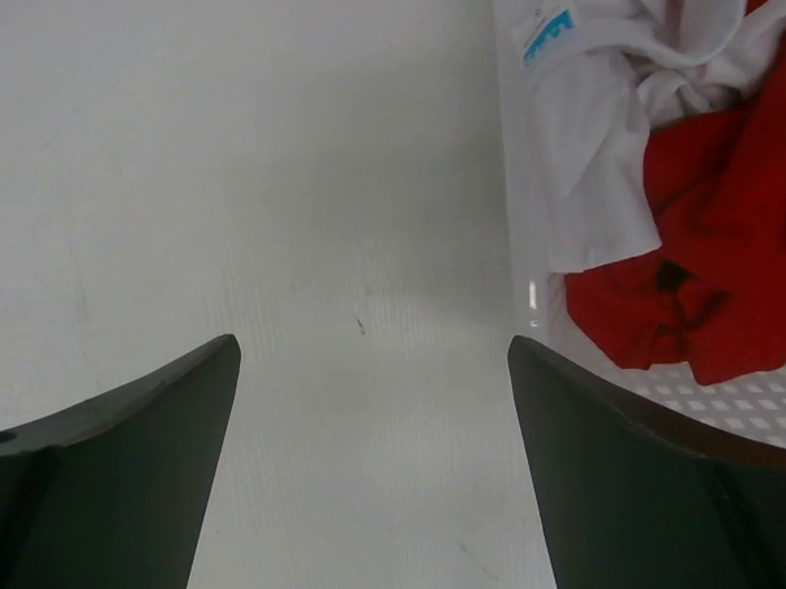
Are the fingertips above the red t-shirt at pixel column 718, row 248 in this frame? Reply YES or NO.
NO.
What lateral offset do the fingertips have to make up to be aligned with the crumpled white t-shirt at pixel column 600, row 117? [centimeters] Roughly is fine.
9 cm to the right, approximately.
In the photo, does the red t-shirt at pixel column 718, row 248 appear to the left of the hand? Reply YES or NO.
NO
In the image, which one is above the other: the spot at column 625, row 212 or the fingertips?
In the image, the spot at column 625, row 212 is above the fingertips.
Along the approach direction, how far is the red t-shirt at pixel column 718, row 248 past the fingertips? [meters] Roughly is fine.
Around 0.06 m forward.
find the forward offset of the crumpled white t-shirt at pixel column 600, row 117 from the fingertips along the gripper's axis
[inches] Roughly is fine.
4 in along the approach axis.
